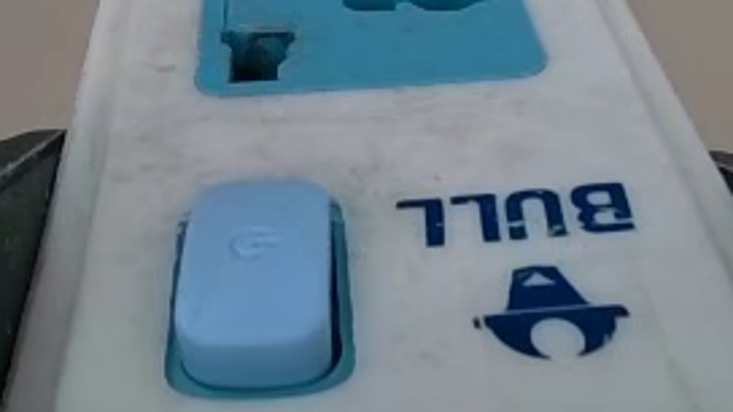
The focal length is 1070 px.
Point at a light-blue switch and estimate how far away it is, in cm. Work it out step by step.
Pixel: (254, 297)
Edge pixels: (176, 285), (332, 285)
Apparent span = 332 − 176 = 156 px
True span ≈ 1.1 cm
Distance from the camera = focal length × true span ÷ apparent span = 1070 × 1.1 ÷ 156 = 7.5 cm
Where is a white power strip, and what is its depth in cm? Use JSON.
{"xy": [564, 397], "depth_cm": 6.8}
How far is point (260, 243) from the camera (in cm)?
7.4
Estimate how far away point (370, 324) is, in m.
0.074
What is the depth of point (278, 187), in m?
0.078
